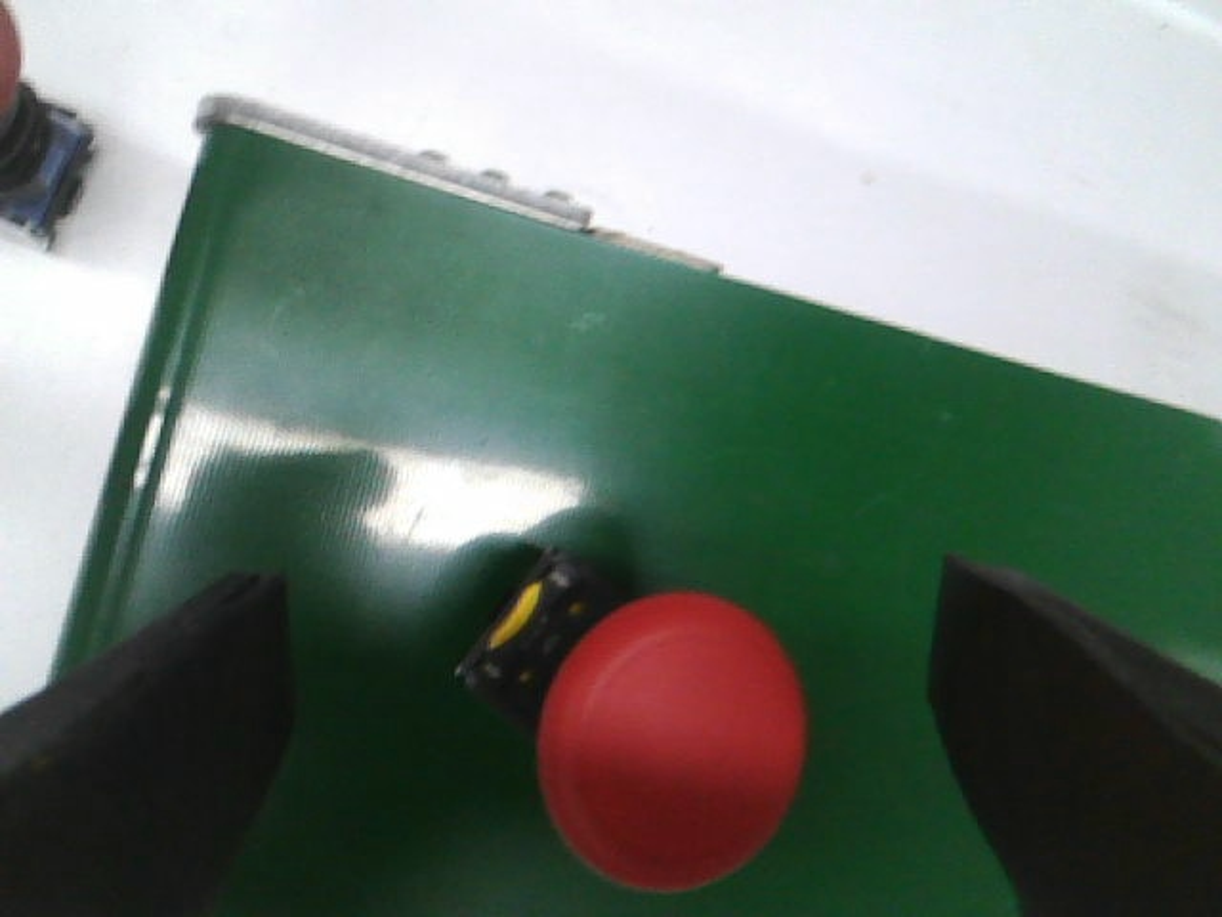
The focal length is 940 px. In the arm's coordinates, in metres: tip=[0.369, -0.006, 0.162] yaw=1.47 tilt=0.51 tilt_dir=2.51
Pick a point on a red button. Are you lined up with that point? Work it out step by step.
Red button: at (673, 730)
Where the gripper would land: (576, 665)
Error right in the picture ~ 0.012 m
Error up in the picture ~ -0.008 m
Picture right, in the arm's axes = (cos(yaw), sin(yaw)) = (cos(1.47), sin(1.47)) = (0.101, 0.995)
Picture up, in the arm's axes = (-sin(yaw), cos(yaw)) = (-0.995, 0.101)
Move = error right * picture right + error up * picture up = 0.012 * (0.101, 0.995) + (-0.008) * (-0.995, 0.101) = (0.009, 0.011) m
New position = tip + move = (0.369, -0.006) + (0.009, 0.011) = (0.378, 0.005) m
Distance to move = sqrt(0.009**2 + 0.011**2) = 0.014 m
Lined up (within 0.02 m)? 0.014 < 0.02, so yes
